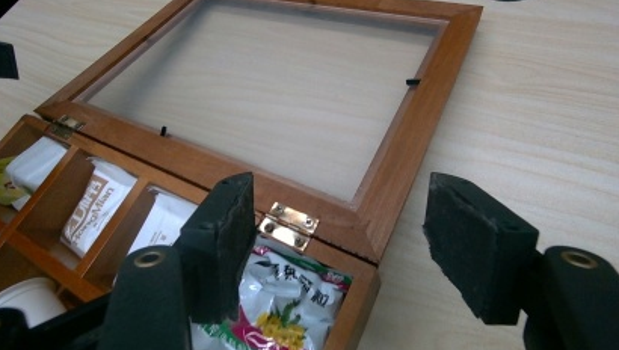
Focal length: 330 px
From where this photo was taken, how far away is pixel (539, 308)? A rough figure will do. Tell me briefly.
Looking through the camera, pixel (539, 308) is about 65 millimeters away.

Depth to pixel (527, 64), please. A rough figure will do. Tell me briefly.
Pixel (527, 64) is at a depth of 211 millimeters.

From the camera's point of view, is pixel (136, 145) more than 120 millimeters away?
yes

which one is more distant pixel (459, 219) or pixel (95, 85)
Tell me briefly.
Out of pixel (459, 219) and pixel (95, 85), the one further from the camera is pixel (95, 85).

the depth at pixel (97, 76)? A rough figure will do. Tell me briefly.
In this image, the depth of pixel (97, 76) is roughly 246 millimeters.

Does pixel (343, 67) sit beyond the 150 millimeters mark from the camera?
yes

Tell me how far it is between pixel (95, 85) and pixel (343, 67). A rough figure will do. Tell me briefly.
The direct distance between pixel (95, 85) and pixel (343, 67) works out to 186 millimeters.

